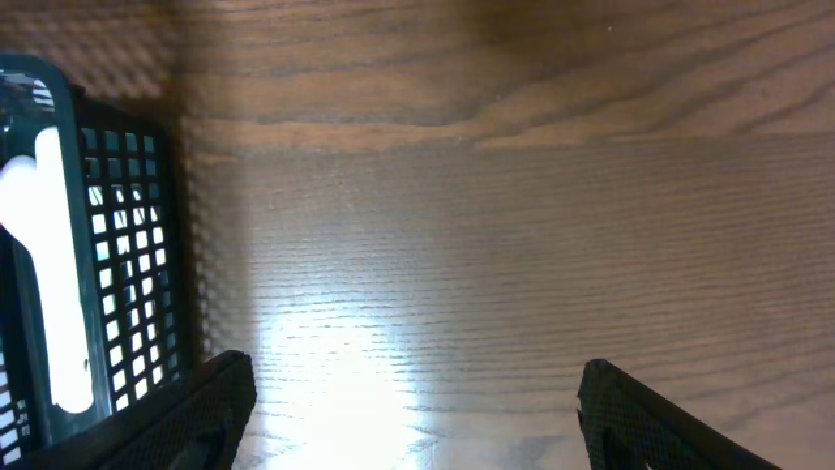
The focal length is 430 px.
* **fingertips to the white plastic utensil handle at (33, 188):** 10.6in
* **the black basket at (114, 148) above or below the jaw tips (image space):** above
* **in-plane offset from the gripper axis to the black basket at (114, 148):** 5.5in to the left; 1.0in up
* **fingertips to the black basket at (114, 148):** 7.3in
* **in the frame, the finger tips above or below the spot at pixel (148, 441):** above
